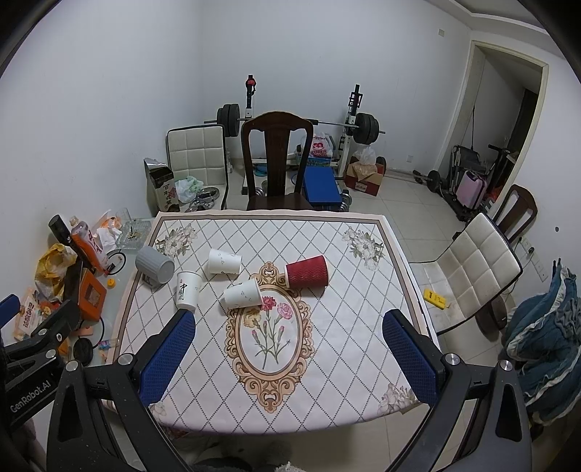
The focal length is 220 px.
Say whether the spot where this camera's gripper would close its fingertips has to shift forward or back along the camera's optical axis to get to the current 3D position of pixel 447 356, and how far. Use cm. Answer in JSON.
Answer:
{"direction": "back", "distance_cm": 6.4}

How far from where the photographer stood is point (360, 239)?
2.436 ft

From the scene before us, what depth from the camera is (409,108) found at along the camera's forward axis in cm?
192.9

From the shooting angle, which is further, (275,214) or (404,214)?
(404,214)

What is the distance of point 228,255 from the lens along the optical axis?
58.6 cm

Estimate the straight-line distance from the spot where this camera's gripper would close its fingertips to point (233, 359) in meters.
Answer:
0.416

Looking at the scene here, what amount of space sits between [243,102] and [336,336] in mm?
2200

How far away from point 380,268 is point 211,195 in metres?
1.094

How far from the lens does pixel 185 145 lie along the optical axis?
4.080 ft

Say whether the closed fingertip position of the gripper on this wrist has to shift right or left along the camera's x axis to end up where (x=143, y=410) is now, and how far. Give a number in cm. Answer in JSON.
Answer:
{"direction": "left", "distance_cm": 4.6}

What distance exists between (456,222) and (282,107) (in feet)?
7.732

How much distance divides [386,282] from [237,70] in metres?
2.164

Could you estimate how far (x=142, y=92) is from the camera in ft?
2.542

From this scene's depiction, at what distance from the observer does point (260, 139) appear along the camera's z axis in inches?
86.29

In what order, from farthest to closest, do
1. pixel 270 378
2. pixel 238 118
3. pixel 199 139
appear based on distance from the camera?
pixel 238 118 → pixel 199 139 → pixel 270 378

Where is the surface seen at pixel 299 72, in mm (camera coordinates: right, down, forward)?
(102, -1661, 1667)

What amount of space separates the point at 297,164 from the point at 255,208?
1.061 m

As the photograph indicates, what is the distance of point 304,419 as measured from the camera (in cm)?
37.2

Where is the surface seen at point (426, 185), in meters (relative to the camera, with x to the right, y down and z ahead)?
(1.895, -0.834, 2.591)

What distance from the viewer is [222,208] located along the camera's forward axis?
1.301m

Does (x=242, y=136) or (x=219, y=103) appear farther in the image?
(x=219, y=103)

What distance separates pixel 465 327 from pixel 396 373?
1.294 m

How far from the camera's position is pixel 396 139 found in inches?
88.75

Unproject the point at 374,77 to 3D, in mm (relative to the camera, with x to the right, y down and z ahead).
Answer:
(886, -1730, 1691)

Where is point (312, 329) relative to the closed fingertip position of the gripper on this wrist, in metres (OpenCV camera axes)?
(0.058, 0.168, 0.393)

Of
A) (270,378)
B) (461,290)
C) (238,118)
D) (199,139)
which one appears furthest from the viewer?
(238,118)
